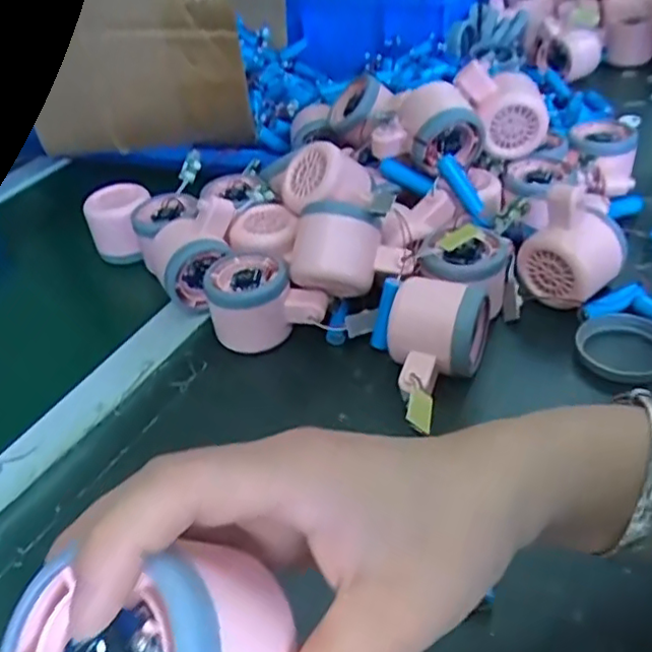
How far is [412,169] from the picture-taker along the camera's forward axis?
51.2 centimetres

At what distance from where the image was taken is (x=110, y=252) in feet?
1.840

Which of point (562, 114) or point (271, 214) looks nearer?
point (271, 214)

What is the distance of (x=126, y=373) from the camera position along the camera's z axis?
453mm

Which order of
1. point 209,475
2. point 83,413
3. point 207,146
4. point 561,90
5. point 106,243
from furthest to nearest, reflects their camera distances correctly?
point 561,90, point 207,146, point 106,243, point 83,413, point 209,475

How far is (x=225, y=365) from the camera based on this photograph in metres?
0.454

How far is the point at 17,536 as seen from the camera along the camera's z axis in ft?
1.154

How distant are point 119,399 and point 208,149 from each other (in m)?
0.295

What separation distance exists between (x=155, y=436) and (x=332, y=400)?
11.6 centimetres

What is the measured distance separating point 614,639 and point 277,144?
20.24 inches

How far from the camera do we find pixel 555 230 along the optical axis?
438mm

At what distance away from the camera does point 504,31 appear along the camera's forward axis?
79.6 cm

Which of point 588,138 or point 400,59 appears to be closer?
point 588,138

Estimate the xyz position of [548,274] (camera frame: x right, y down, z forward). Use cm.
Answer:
(15.4, -3.5, 44.2)

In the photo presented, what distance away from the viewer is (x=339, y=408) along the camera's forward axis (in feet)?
1.349

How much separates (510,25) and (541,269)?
49.1 cm

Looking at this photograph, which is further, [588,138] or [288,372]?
[588,138]

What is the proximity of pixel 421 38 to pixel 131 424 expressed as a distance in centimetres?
63.0

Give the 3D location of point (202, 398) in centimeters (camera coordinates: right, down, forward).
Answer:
(-8.4, 4.9, 43.6)

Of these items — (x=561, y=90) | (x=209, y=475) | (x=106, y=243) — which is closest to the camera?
(x=209, y=475)

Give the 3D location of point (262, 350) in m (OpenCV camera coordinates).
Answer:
(-0.045, 0.018, 0.456)

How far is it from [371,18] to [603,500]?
76.8 centimetres

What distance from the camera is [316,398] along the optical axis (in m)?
0.425
